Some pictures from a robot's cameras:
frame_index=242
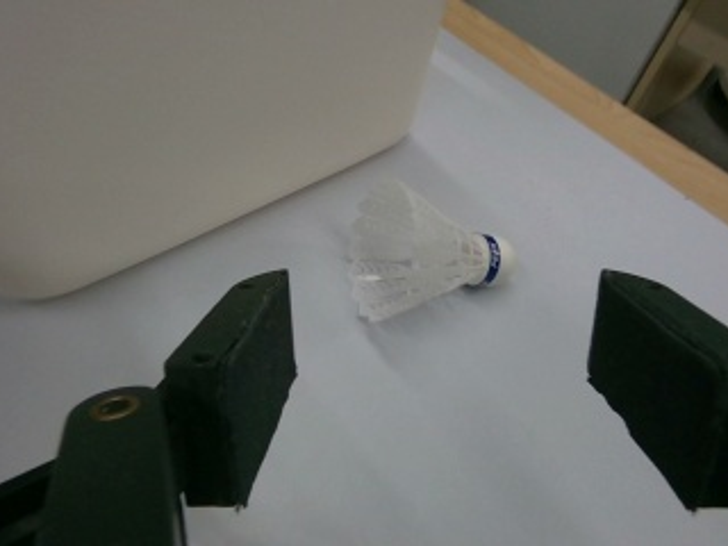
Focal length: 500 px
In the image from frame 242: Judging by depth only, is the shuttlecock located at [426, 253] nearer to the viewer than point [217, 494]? Nope.
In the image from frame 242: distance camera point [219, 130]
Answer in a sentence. From the lens, point [219, 130] is about 8.1 in away.
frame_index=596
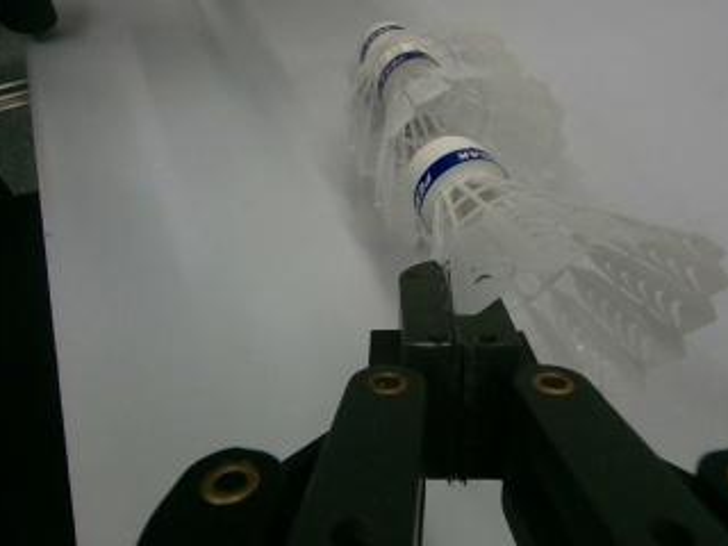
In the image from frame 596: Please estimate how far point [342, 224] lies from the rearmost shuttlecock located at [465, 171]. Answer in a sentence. As the crow flies, point [342, 224] to the rearmost shuttlecock located at [465, 171] is 3.1 in.
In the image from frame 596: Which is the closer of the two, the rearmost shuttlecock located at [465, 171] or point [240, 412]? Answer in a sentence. Comparing the rearmost shuttlecock located at [465, 171] and point [240, 412], the smaller distance from the camera belongs to the rearmost shuttlecock located at [465, 171].
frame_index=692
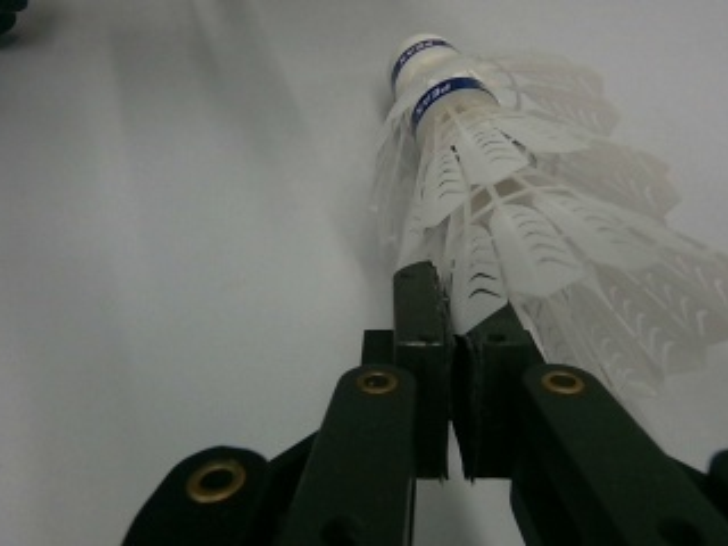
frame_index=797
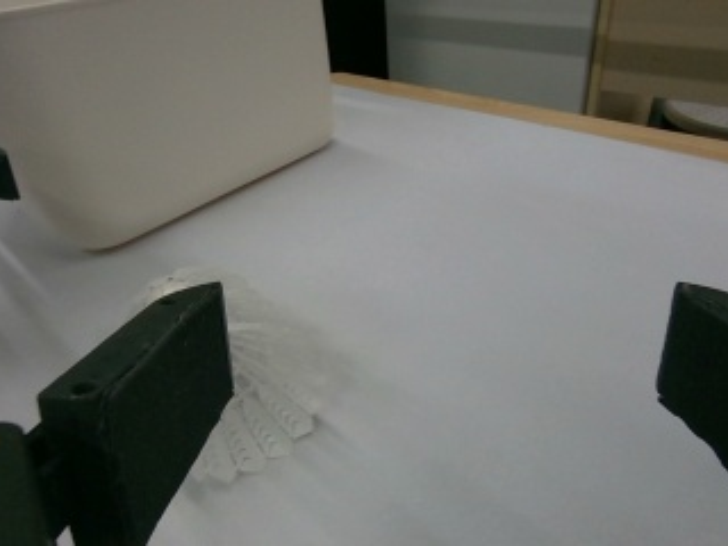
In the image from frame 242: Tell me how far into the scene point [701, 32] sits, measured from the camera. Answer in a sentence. The camera's distance to point [701, 32] comes out to 43.9 in.
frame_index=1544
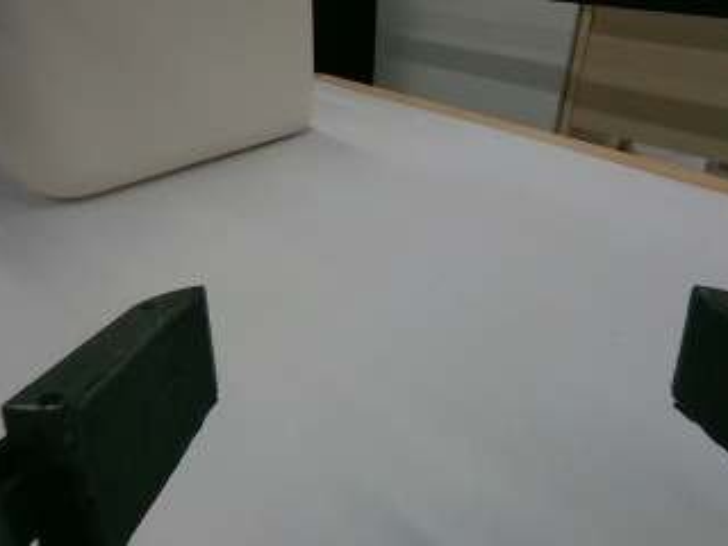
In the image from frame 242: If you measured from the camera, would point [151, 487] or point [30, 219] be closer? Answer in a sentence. For point [151, 487] versus point [30, 219], closer to the camera is point [151, 487].
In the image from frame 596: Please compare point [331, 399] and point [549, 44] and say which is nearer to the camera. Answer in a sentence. Of point [331, 399] and point [549, 44], the one in front from the camera's view is point [331, 399].
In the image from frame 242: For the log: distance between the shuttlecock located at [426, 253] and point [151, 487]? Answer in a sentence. The shuttlecock located at [426, 253] and point [151, 487] are 7.2 in apart.
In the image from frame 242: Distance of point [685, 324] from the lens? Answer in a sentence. Point [685, 324] sits 3.0 in from the camera.
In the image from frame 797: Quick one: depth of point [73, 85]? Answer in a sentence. Point [73, 85] lies at roughly 11.3 in from the camera.
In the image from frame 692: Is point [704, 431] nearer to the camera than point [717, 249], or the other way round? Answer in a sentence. Between point [717, 249] and point [704, 431], the one closer to the camera is point [704, 431].
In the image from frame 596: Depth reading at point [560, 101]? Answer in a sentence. Point [560, 101] lies at roughly 8.4 in from the camera.
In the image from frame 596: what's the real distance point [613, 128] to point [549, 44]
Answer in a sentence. The distance separating point [613, 128] and point [549, 44] is roughly 2.4 in.
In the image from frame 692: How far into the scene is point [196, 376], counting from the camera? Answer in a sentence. Point [196, 376] has a depth from the camera of 5.1 in.
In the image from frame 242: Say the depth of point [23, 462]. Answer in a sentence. The distance from the camera to point [23, 462] is 7.3 in.
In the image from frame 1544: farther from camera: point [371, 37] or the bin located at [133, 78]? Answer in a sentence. Of point [371, 37] and the bin located at [133, 78], the one with the larger depth is point [371, 37].
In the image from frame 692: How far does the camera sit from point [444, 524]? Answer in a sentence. From where the picture was taken, point [444, 524] is about 4.3 in away.
